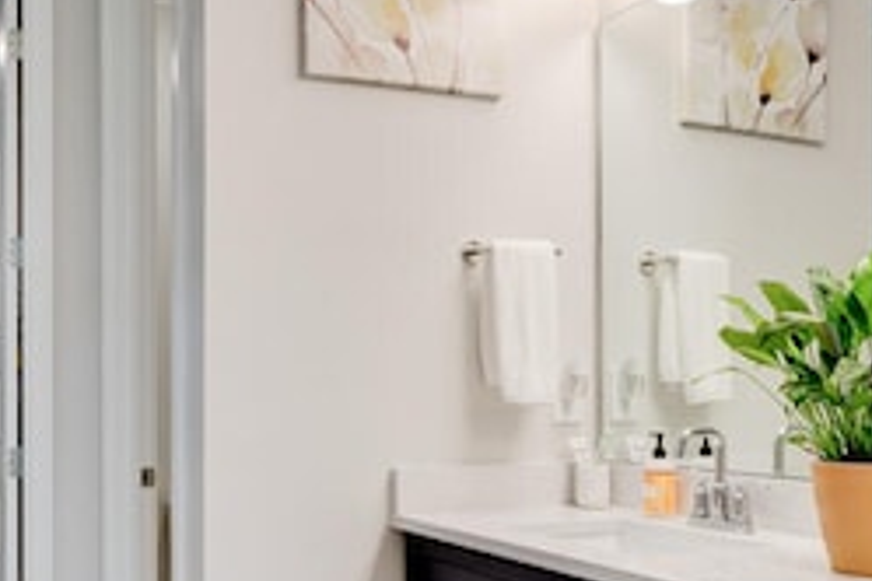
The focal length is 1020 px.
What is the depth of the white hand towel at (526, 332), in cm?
229.1
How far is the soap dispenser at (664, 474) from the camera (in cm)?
225.4
